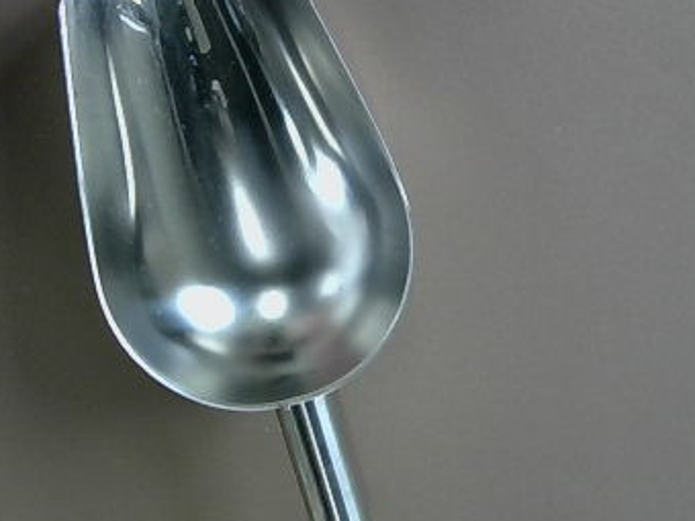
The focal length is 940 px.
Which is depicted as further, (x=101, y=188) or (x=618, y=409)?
(x=618, y=409)

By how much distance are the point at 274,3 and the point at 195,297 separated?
9.5 cm

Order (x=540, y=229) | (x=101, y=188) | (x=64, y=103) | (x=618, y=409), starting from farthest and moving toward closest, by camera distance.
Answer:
(x=618, y=409) > (x=540, y=229) > (x=64, y=103) > (x=101, y=188)

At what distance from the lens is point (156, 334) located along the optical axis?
291 millimetres

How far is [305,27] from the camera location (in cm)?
28.1

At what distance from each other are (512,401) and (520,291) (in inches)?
1.70

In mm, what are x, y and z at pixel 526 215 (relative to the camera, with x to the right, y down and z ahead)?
(62, -16, 330)

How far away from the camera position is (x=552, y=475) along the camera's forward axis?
1.189 ft

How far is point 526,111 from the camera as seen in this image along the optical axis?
0.319 m

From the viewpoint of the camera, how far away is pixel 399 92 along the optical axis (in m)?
0.314

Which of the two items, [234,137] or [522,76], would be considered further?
[522,76]

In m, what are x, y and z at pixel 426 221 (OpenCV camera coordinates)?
(0.027, -0.014, 0.328)

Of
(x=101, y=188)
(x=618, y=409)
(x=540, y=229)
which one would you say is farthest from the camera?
(x=618, y=409)

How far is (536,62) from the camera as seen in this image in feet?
1.033

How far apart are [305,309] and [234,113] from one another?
68 millimetres

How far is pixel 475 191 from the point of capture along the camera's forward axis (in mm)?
326

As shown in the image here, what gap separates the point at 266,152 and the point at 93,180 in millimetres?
53

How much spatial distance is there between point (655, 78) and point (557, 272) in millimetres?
74

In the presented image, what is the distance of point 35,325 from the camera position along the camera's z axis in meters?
0.327

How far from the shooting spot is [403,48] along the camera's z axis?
31.0 cm

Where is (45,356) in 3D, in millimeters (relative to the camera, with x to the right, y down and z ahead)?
(-106, 34, 331)

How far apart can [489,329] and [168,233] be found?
12.2 centimetres

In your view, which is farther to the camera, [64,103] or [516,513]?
[516,513]
